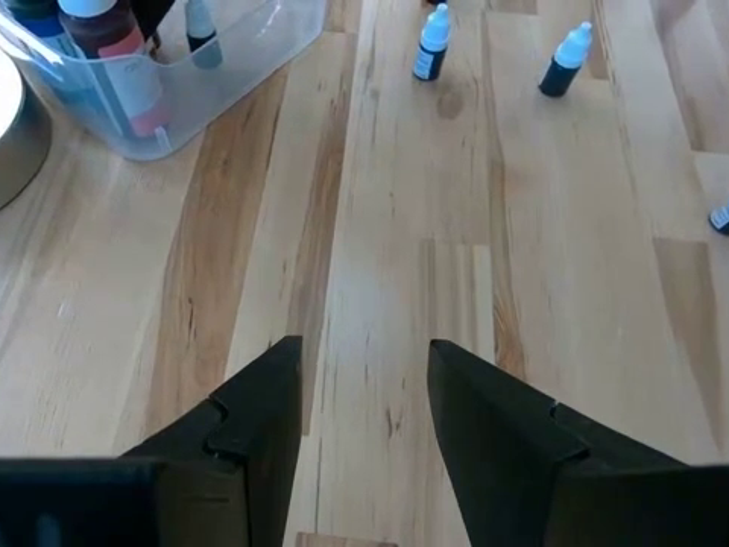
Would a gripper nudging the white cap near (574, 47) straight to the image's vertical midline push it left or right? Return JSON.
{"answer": "left"}
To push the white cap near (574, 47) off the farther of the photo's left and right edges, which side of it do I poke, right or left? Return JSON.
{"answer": "right"}
